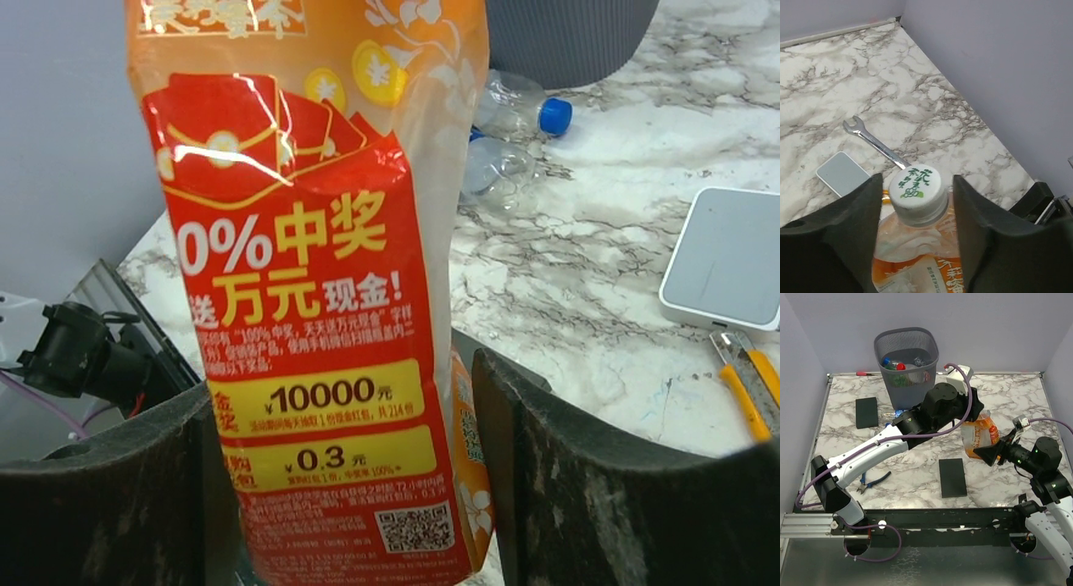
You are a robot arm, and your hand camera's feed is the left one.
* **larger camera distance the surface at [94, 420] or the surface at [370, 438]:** The surface at [94, 420].
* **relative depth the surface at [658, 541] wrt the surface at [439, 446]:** -0.035 metres.
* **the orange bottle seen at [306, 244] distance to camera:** 0.076 metres.
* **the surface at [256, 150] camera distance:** 0.074 metres.
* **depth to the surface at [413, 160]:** 0.079 metres.
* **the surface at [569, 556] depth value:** 0.070 metres.
